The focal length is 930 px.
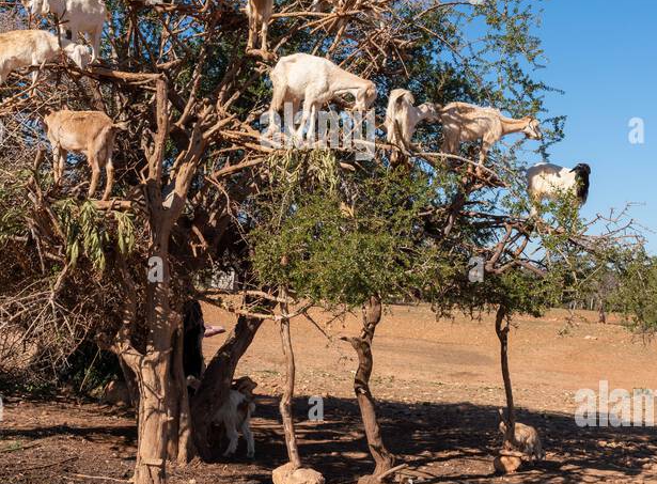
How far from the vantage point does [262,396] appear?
21.3 meters

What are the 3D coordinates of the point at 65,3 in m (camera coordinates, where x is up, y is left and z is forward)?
(2.50, 2.76, 9.61)

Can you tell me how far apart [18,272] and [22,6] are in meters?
3.27

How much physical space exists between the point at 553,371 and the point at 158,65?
22904 mm

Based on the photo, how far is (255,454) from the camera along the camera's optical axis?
47.9 feet

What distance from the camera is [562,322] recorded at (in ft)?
142

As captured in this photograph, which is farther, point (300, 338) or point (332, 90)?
point (300, 338)

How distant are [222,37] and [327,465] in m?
6.50

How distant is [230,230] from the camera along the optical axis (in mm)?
12946

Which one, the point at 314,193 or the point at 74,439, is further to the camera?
the point at 74,439

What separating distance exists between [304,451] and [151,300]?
5454 mm

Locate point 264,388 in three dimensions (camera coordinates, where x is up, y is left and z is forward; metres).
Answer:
(-3.47, 1.53, 22.46)

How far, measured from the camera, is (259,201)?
1150 centimetres

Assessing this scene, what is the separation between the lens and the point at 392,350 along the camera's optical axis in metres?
33.5

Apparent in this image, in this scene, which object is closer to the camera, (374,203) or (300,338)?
(374,203)

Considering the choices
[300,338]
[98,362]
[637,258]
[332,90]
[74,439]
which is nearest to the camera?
[332,90]

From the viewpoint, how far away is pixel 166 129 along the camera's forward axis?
10.2m

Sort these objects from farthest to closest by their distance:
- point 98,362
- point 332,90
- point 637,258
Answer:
point 98,362 > point 637,258 > point 332,90

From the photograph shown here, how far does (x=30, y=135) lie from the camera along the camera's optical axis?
1121 cm

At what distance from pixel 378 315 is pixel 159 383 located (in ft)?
9.19

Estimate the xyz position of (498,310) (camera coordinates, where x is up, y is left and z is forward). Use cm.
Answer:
(-92, -231, 1279)

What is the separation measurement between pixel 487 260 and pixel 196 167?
3944mm

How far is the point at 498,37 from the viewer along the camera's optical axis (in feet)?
42.7
